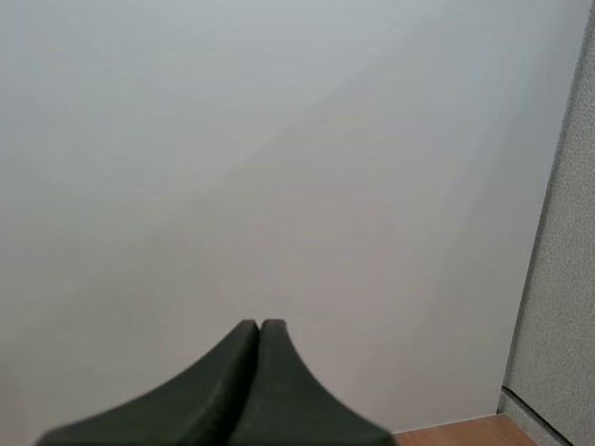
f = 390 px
measured distance the surface at column 308, row 84 to the surface at column 314, row 249 (cm): 16.5
measured distance the surface at column 414, row 413 to the surface at column 74, row 289 (cm): 44.7
measured distance the surface at column 273, row 90 to the surface at column 428, row 54 (cm): 15.5
sensor-to-surface at column 308, row 84 distance (cm): 35.8
measured depth of the surface at column 589, row 348 (cm): 41.3
the surface at column 428, row 54 observed depth (cm): 37.1
